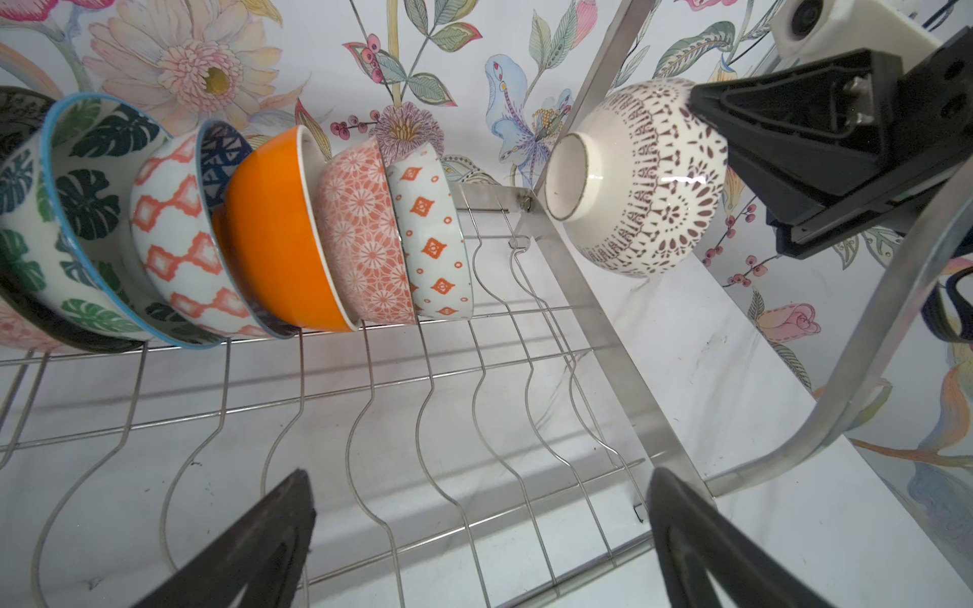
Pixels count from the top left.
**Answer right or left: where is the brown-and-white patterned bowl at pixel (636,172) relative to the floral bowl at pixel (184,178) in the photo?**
right

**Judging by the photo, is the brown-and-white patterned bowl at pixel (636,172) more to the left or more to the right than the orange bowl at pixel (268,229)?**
right

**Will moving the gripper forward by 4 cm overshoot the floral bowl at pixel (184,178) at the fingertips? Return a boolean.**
False

